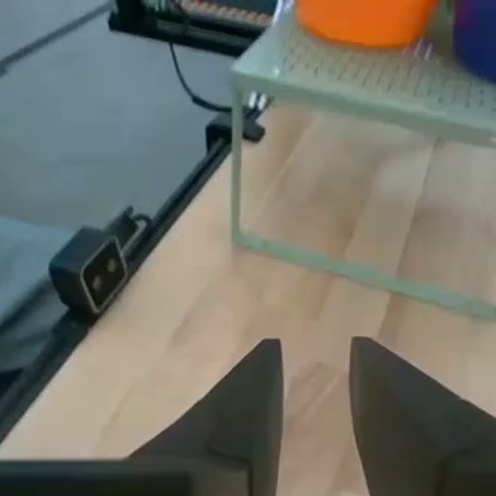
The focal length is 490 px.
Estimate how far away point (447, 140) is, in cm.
55.8
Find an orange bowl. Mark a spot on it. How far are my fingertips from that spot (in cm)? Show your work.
Where the fingertips would meet: pixel (320, 359), depth ≈ 10.9 cm
Orange bowl: pixel (373, 23), depth ≈ 31.3 cm
Forward = object depth − fingertip depth = 31.3 − 10.9 = 20.4 cm
Right of the fingertips ≈ 5.4 cm
Down from the fingertips ≈ -18.1 cm
Distance = √(forward² + right² + down²) = √(20.4² + 5.4² + (-18.1)²) = 27.8 cm
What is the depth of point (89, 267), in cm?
33.4
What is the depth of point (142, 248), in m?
0.413
